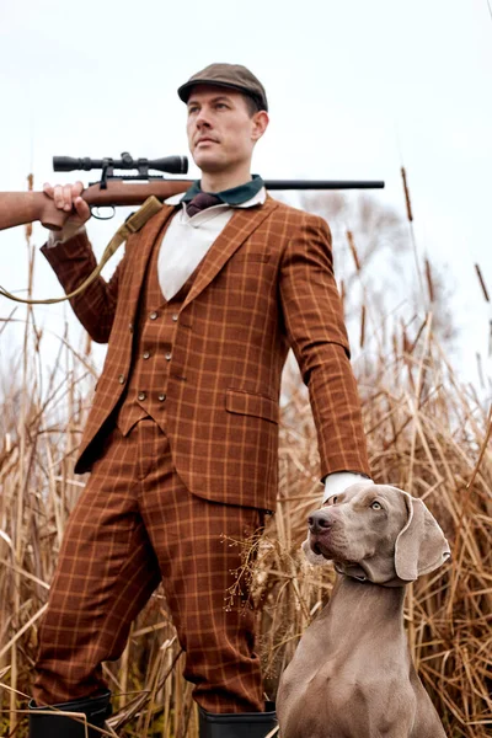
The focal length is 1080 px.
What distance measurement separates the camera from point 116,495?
3303 millimetres

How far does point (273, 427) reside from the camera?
3.42 metres

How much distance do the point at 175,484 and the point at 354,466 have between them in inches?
22.3

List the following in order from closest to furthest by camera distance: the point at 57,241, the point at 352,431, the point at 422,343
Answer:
the point at 352,431, the point at 57,241, the point at 422,343

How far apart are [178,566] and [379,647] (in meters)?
0.84

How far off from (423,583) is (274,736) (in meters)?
1.17

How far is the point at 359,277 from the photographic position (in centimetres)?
455

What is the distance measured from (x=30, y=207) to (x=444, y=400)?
2060 millimetres

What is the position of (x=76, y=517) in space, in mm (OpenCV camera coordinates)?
(-524, 460, 3344)

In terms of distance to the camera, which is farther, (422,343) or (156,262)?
(422,343)

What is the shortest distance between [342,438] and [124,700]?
175 centimetres

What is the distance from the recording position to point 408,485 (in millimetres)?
4242

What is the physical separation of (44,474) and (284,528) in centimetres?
100

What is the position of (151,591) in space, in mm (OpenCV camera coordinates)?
(-300, 708, 3439)

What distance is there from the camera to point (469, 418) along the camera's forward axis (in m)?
4.62

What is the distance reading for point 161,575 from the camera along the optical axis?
11.1 feet

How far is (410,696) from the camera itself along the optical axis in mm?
2557

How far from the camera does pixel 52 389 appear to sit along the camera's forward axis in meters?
4.40

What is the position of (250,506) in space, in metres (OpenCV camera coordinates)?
(0.01, 0.42, 3.30)

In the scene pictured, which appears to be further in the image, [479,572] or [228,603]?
[479,572]

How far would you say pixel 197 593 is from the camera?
322 cm

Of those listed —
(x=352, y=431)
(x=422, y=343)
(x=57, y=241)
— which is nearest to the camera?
(x=352, y=431)
